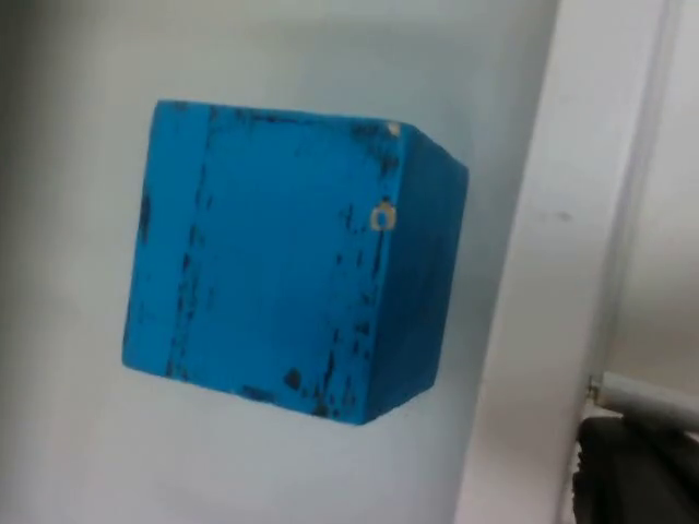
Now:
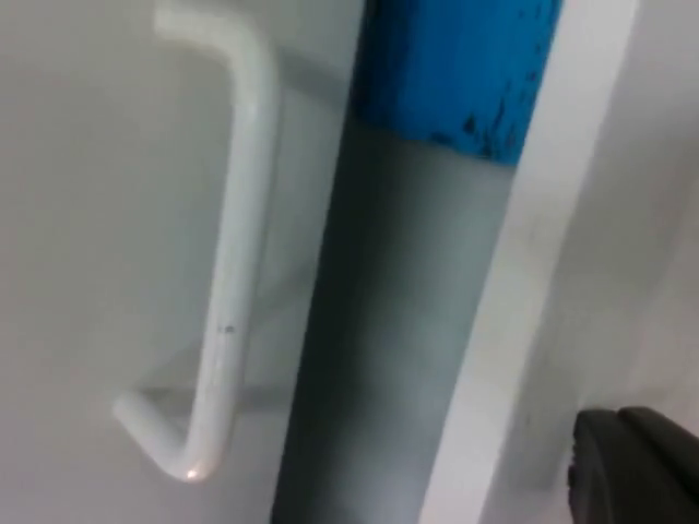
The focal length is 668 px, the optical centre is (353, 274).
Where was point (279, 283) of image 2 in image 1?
out of view
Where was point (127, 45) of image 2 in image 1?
out of view
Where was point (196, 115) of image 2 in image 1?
out of view
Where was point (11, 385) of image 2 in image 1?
out of view
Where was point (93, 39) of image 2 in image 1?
out of view
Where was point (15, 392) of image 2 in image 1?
out of view
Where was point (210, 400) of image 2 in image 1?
out of view
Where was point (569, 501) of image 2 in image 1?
on the gripper
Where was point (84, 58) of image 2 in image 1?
out of view
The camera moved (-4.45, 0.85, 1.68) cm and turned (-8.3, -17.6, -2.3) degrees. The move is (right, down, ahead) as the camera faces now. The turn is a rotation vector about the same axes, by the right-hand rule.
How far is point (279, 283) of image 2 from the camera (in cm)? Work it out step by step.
In image 1: out of view, so can't triangulate
Depth by eye ~ 13.2 cm
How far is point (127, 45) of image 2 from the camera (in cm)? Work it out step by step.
In image 1: out of view, so can't triangulate
Depth by eye ~ 10.0 cm
